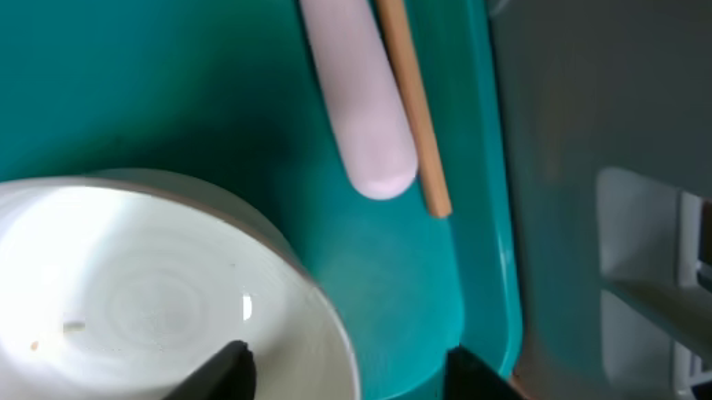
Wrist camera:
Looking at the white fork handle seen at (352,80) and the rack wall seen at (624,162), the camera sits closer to the rack wall.
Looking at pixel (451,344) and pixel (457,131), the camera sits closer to pixel (457,131).
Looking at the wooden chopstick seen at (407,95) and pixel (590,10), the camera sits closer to pixel (590,10).
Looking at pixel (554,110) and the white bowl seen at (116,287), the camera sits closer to pixel (554,110).
